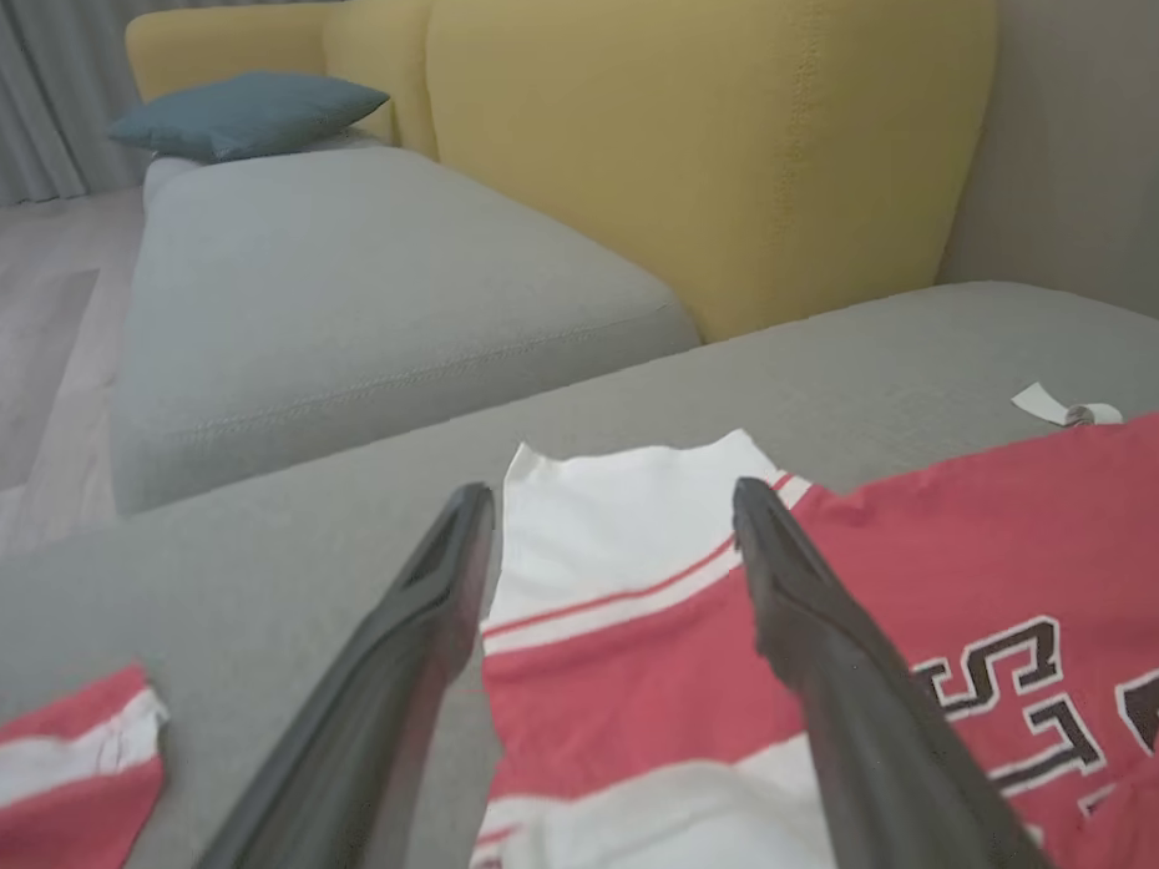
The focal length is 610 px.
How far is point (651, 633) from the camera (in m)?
0.23
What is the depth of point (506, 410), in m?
0.40
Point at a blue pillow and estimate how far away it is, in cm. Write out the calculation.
Pixel: (263, 112)
Endpoints: (108, 134), (388, 96)
Span in pixels = √((388 - 108)² + (134 - 96)²) = 283 px
True span ≈ 64.6 cm
Depth = focal length × true span / span in pixels = 610 × 64.6 / 283 = 139.2 cm
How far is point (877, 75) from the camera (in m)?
0.54
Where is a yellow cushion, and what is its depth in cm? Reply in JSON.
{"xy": [728, 116], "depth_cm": 59.0}
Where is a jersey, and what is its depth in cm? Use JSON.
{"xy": [1072, 565], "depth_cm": 24.8}
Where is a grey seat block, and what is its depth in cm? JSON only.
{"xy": [368, 303], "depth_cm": 57.1}
